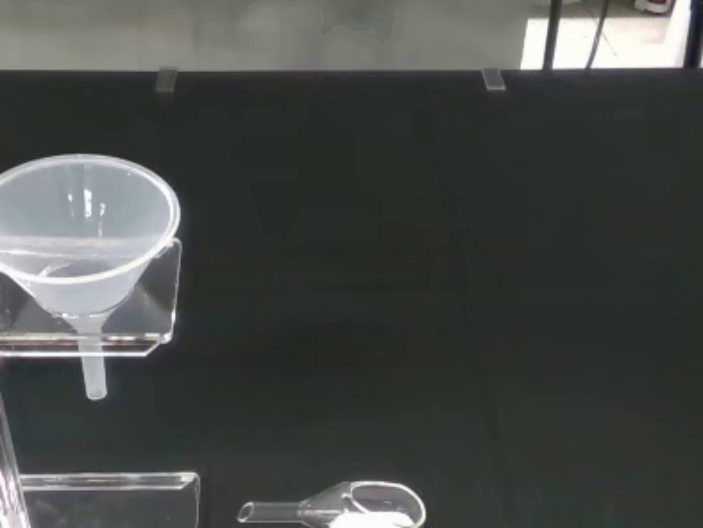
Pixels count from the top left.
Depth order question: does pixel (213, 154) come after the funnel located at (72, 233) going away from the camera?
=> yes
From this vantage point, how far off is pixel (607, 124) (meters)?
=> 1.002 meters
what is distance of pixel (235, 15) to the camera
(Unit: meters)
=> 1.393 meters
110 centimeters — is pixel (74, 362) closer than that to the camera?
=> yes
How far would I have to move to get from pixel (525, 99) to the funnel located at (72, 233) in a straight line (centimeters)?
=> 62.1 centimeters
